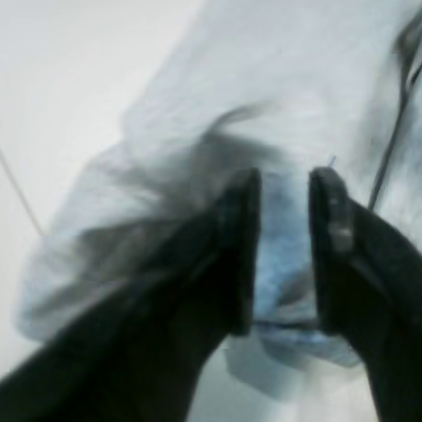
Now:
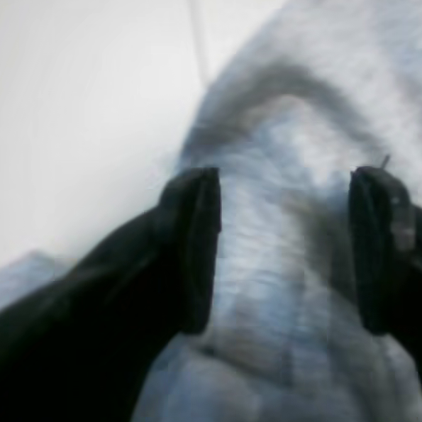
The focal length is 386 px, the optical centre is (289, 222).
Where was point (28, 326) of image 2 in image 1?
on the gripper
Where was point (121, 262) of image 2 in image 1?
on the gripper
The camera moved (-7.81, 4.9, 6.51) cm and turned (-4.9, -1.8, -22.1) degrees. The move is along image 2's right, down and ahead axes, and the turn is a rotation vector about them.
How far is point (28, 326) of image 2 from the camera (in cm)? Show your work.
In image 1: it moves with the camera, so can't triangulate
Depth ≈ 5.8 cm
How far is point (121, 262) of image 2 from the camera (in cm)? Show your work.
In image 1: it moves with the camera, so can't triangulate
Depth ≈ 7.5 cm
